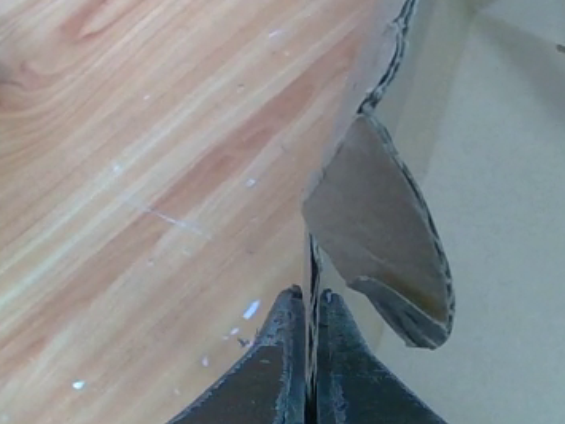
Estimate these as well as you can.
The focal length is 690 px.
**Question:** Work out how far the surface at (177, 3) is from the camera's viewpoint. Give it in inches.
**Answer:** ~12.7 inches

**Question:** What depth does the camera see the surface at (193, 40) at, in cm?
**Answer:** ~31.5 centimetres

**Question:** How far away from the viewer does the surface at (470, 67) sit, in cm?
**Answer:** ~29.9 centimetres

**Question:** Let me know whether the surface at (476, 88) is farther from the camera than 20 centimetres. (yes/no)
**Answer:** yes

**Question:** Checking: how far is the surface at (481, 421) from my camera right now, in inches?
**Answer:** ~9.6 inches

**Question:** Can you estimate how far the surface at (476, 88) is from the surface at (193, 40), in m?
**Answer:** ~0.128 metres

